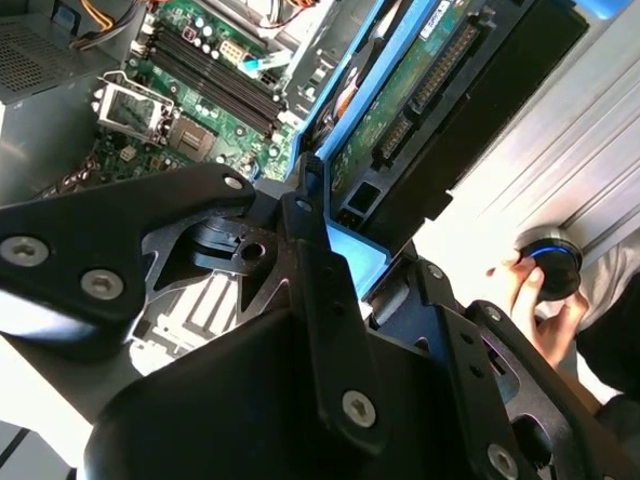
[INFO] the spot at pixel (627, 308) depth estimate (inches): 27.3
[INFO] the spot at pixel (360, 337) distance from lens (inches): 3.2
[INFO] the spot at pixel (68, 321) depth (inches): 2.5
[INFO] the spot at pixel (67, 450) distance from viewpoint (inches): 2.6
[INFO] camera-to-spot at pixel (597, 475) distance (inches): 3.2
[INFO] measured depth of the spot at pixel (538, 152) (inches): 16.1
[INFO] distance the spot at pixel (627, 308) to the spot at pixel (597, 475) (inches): 30.0
